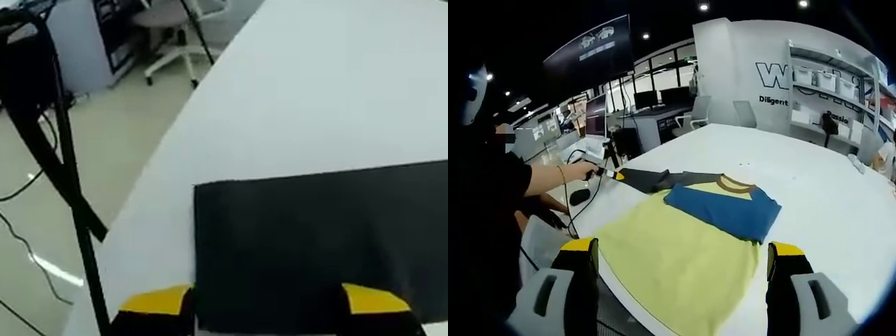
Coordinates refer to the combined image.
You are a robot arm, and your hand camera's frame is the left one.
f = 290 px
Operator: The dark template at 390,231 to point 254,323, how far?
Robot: 9.2 centimetres
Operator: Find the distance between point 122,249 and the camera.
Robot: 15.7 centimetres
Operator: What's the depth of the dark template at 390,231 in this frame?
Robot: 14.1 centimetres
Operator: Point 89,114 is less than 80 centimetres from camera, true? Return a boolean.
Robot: False
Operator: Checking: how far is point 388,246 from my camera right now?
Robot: 13.6 centimetres
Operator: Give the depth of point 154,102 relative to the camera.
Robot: 172.7 centimetres
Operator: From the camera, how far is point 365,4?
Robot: 47.2 centimetres
